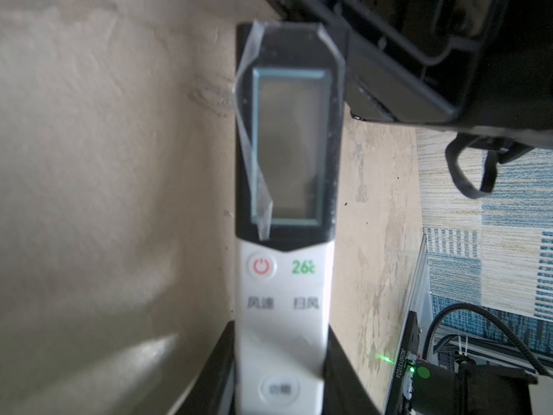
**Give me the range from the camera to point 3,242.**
5.4 centimeters

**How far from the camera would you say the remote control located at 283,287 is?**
6.4 centimeters

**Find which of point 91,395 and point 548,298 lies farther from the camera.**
Point 548,298

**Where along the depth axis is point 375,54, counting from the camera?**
6.7 centimeters

